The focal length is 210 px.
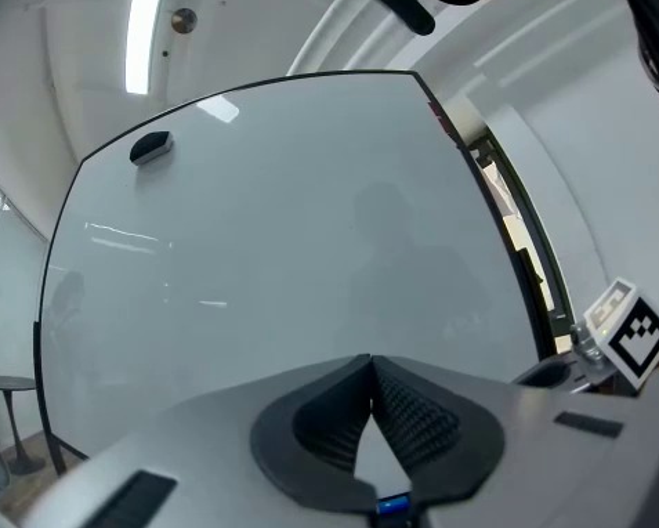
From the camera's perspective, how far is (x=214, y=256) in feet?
1.07

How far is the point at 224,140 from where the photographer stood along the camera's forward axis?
40.0 centimetres

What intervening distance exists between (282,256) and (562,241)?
0.67m

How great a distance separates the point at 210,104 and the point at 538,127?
97.1 centimetres

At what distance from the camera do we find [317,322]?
0.927 ft

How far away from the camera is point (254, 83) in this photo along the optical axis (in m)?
0.46

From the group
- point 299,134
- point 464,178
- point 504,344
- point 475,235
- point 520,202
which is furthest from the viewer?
point 520,202

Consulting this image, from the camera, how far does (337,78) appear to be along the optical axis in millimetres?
438

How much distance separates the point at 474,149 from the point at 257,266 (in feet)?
3.55

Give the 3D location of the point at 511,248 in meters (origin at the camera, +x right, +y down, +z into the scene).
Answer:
(0.311, -0.025, 0.273)

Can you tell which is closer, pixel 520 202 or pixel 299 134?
pixel 299 134

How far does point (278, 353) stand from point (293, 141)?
0.37 meters

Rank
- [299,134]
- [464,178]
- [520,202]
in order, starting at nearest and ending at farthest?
[464,178] → [299,134] → [520,202]

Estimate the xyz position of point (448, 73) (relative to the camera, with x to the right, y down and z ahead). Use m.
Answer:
(0.460, -0.804, 0.581)

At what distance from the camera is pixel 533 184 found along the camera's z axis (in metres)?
0.39

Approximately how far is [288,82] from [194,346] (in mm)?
624

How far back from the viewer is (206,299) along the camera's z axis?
308mm

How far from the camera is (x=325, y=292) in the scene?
0.959 feet

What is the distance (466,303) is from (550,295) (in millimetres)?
690

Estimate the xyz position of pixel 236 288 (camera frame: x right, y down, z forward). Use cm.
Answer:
(-13.8, 3.6, 30.8)

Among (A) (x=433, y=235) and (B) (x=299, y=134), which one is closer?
(A) (x=433, y=235)

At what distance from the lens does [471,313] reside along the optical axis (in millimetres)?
257

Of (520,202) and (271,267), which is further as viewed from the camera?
(520,202)
